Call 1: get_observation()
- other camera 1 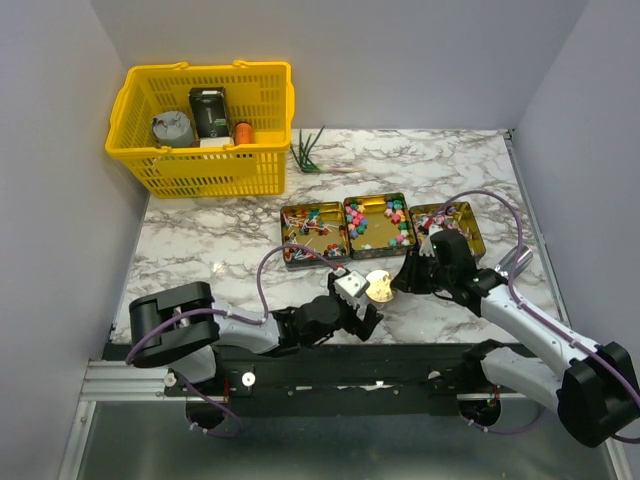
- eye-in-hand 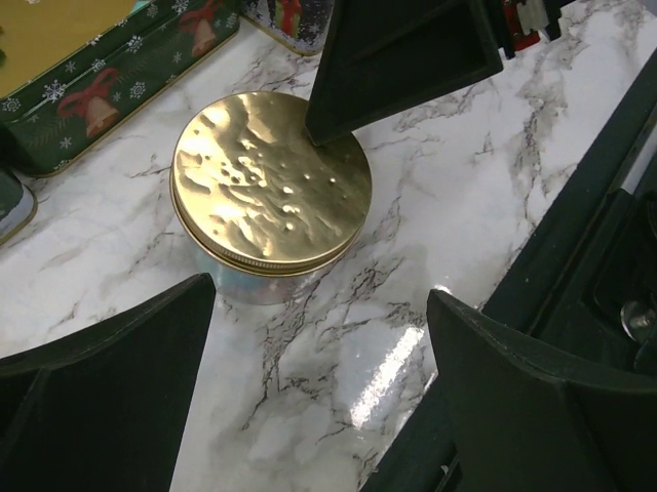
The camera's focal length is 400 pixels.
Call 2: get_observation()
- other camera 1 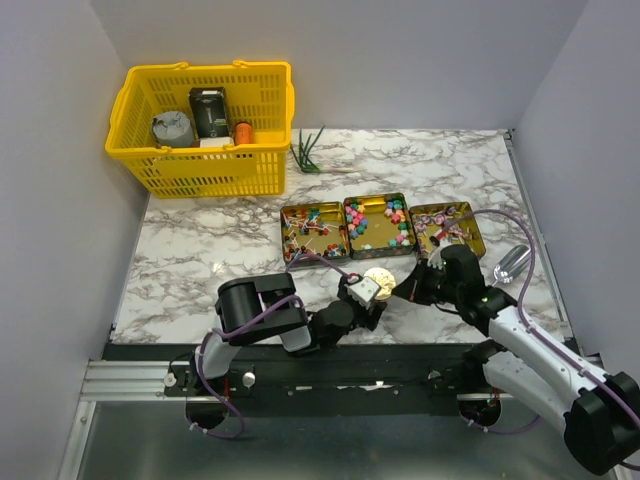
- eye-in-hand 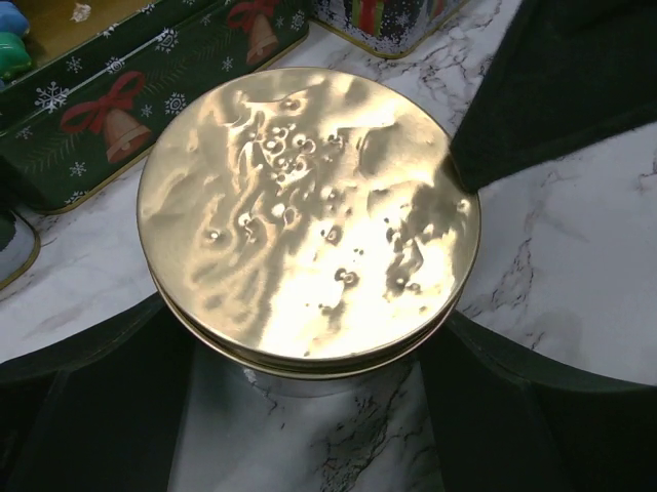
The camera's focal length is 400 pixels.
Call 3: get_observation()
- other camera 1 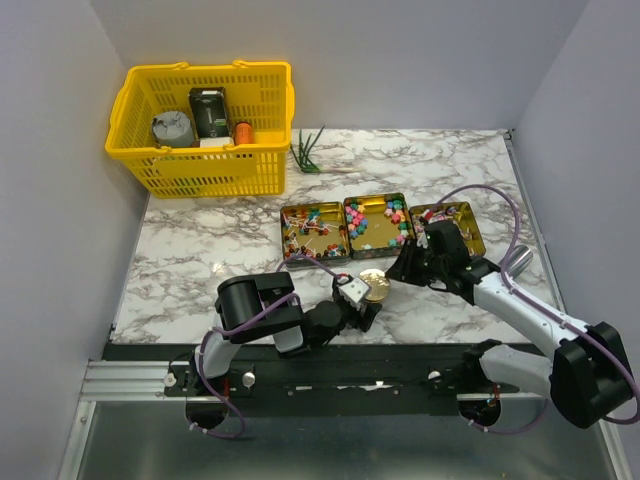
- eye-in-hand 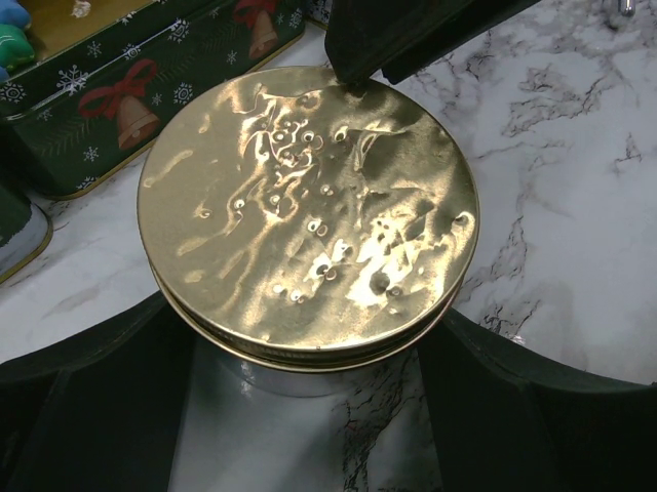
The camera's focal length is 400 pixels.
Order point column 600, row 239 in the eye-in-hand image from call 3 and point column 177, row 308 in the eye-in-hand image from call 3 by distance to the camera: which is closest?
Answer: point column 177, row 308 in the eye-in-hand image from call 3
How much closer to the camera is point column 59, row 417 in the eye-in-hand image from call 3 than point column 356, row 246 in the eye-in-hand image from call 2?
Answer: 1.1 inches
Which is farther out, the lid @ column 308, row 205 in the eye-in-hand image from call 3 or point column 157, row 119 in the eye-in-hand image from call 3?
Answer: point column 157, row 119 in the eye-in-hand image from call 3
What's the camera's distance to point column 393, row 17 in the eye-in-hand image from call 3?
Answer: 3.7 inches
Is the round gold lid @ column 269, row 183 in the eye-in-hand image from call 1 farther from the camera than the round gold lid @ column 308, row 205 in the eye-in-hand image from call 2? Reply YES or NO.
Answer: YES
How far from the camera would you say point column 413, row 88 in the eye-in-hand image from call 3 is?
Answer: 8.6 inches
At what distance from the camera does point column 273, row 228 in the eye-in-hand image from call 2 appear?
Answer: 3.6 inches
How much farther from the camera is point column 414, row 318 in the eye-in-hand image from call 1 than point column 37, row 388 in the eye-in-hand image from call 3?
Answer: 6.5 inches
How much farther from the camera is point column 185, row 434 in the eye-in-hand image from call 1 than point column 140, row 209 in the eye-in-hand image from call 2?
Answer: 3.6 inches
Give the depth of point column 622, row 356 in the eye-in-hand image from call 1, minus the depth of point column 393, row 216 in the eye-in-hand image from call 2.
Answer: 5.9 inches
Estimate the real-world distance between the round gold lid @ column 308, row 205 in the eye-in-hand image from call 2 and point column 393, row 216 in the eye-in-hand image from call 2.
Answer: 0.8 inches
